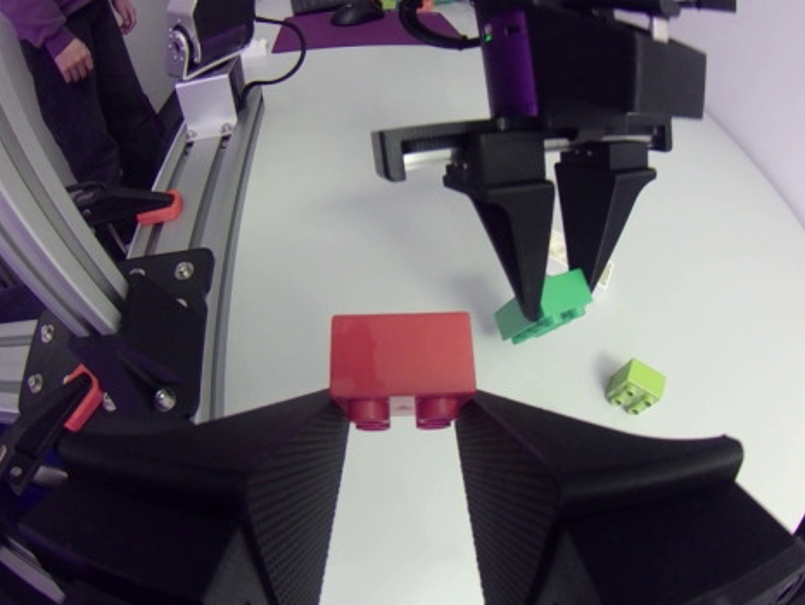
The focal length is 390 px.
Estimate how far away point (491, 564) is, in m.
0.07
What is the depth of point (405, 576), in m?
0.18
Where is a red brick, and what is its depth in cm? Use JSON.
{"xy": [401, 367], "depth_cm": 8.8}
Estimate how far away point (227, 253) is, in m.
0.28
